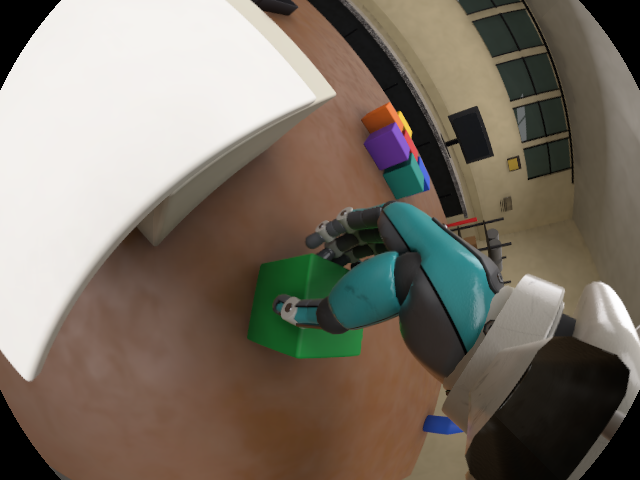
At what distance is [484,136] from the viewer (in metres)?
1.635

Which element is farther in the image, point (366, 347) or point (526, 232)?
point (526, 232)

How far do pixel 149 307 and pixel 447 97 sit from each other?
4.661m

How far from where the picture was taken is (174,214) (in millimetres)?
67

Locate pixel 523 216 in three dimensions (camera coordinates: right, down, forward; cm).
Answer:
(508.9, -58.8, 356.7)

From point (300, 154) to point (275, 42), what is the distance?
4.73 inches

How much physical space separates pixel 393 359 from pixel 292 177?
10.64 inches

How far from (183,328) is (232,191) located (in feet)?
0.314

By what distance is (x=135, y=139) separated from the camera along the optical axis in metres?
0.029

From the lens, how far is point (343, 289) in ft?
0.209

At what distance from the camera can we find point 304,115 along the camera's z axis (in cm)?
11.3

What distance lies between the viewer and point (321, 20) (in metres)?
0.370

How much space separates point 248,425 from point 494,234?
3899mm

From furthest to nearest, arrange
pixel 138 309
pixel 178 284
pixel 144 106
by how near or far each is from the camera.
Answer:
pixel 178 284
pixel 138 309
pixel 144 106

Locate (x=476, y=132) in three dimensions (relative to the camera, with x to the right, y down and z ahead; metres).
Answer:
(1.695, -1.164, 1.658)

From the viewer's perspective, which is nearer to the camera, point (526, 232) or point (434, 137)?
point (434, 137)

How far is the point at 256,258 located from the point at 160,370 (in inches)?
3.89

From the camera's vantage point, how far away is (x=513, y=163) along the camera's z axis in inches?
116.59

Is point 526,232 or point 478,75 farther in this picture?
point 526,232

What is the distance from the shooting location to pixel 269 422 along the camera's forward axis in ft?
0.380

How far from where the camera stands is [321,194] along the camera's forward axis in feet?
0.683

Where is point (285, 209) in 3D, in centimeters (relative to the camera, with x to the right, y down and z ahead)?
(-2.8, -2.5, 17.1)

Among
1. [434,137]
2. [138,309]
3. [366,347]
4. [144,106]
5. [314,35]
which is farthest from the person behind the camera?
[434,137]
